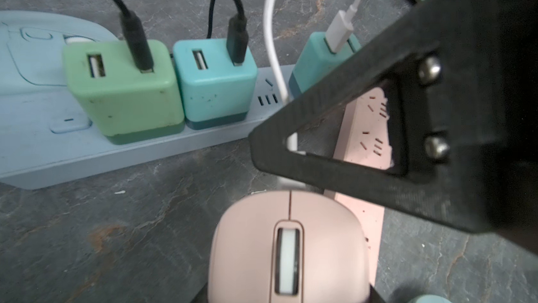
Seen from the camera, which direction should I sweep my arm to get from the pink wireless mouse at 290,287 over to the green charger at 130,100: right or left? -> left
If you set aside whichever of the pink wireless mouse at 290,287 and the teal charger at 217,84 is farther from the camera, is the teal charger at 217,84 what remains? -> no
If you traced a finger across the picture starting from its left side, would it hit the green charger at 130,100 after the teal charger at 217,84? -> no
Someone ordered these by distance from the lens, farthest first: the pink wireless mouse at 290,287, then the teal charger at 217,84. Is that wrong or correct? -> wrong
